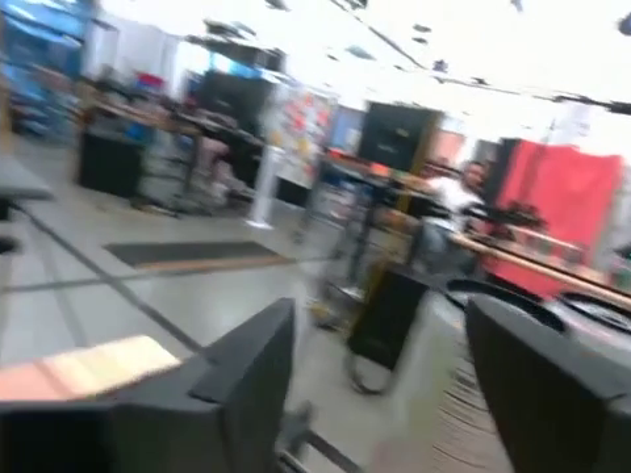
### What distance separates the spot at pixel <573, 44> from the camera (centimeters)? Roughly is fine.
Estimated at 347 cm.

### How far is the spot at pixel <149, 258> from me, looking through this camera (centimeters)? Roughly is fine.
Roughly 310 cm.

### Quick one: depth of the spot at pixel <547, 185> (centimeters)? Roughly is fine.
Somewhere near 369 cm.

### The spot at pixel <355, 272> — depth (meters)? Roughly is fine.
Close to 3.40 m.

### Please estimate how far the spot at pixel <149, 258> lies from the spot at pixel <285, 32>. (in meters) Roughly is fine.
Estimated: 3.34 m.

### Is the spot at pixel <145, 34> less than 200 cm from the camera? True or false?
false

